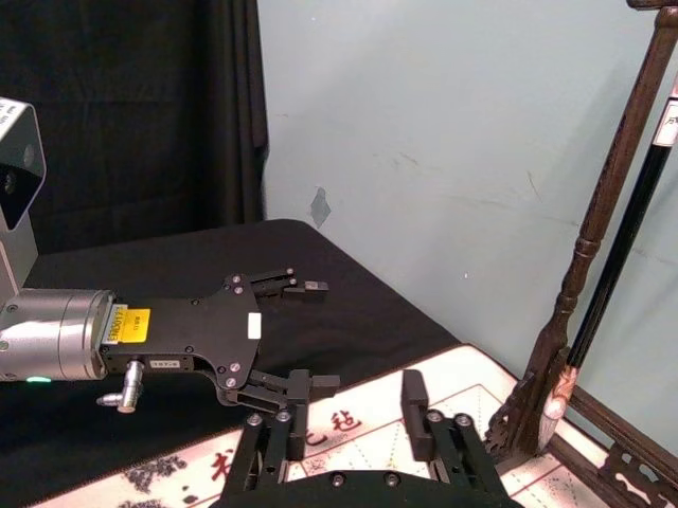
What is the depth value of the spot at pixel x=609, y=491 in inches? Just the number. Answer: 10.1
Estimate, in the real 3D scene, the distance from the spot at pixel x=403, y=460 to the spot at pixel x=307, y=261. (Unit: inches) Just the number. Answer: 13.9
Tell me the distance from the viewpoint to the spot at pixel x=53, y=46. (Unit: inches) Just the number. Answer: 29.3
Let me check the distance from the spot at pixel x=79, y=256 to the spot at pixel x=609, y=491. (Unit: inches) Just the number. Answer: 27.6
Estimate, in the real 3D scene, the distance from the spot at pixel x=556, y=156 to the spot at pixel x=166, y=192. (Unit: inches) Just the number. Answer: 32.9
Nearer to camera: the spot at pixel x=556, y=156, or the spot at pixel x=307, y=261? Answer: spot at pixel x=556, y=156
